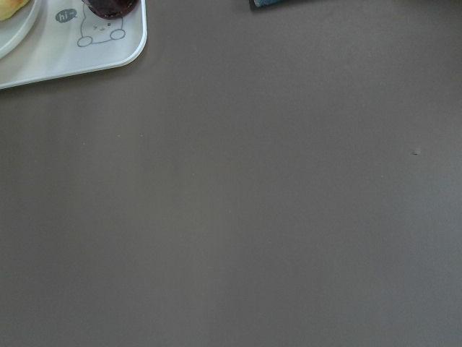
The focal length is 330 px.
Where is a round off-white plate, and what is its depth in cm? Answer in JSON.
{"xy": [15, 28], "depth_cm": 37.4}
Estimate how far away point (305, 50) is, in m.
0.326
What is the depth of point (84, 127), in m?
0.365
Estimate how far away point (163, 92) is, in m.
0.351
